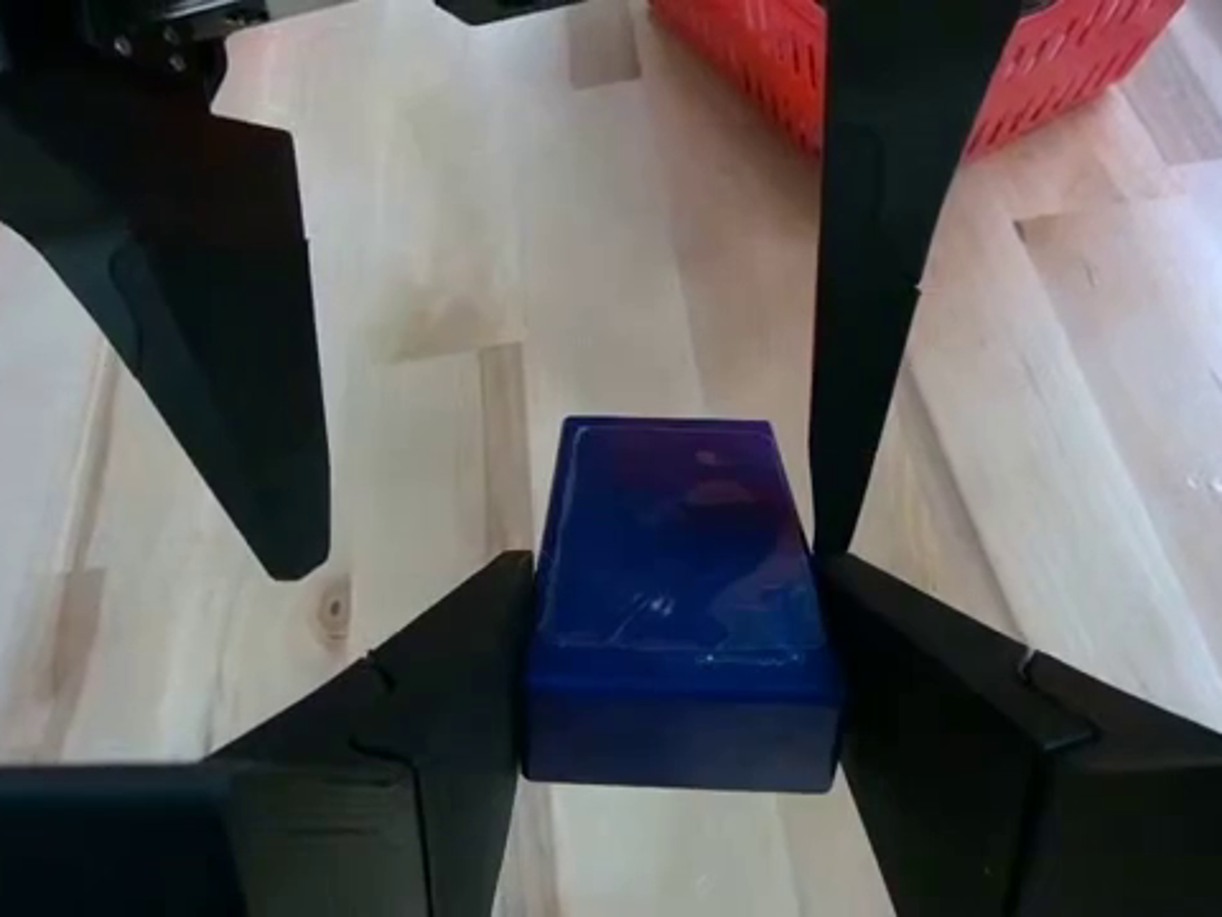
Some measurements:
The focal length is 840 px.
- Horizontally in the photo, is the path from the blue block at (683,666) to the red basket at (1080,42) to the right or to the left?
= right
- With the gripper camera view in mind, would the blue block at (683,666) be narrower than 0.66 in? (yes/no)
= No
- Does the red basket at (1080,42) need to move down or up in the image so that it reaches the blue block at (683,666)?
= down
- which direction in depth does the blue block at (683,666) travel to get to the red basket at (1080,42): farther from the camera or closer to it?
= farther
